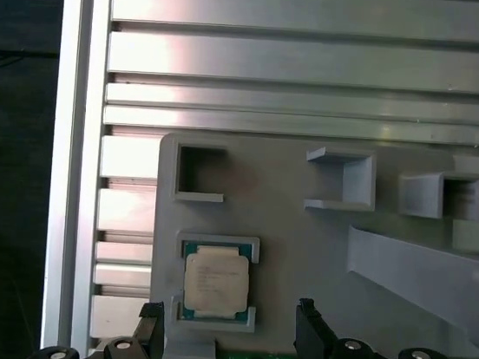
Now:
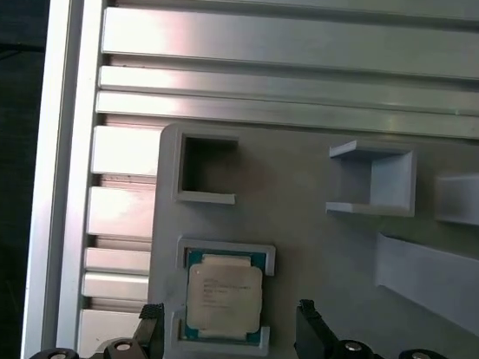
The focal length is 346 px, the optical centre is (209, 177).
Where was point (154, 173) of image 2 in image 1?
[154, 176]
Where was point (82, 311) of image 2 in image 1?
[93, 297]
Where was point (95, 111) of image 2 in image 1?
[103, 123]
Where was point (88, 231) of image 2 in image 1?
[98, 227]
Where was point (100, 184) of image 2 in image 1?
[107, 186]
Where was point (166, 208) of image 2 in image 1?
[165, 206]
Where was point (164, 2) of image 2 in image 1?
[161, 26]
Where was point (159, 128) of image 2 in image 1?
[158, 137]
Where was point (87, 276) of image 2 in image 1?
[97, 266]
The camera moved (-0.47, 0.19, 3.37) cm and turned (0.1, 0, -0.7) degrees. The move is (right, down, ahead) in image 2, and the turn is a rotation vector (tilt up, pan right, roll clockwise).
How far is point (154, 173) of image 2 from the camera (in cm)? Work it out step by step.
In image 1: (154, 176)
Lens distortion: small
With the camera's turn undone = (154, 176) rotated by (-0.1, 0, 0.7) degrees = (154, 176)
Shift in y = 176 - 173 = 3 px, too small to triangulate
Depth: about 22.5 cm
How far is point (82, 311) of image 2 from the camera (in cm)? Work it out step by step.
In image 1: (93, 297)
Lens distortion: small
With the camera's turn undone = (93, 297) rotated by (-0.1, 0, 0.7) degrees = (91, 296)
Shift in y = 296 - 311 = -15 px
Pixels from centre = 296 - 177 = 119 px
Depth = (focal length * move down - pixels from centre * move ahead) / shift = (346 * 0.19 - 119 * 3.37) / (-15) = (65.74 - 401.03) / (-15) = -335.29 / (-15) = 22.4 cm
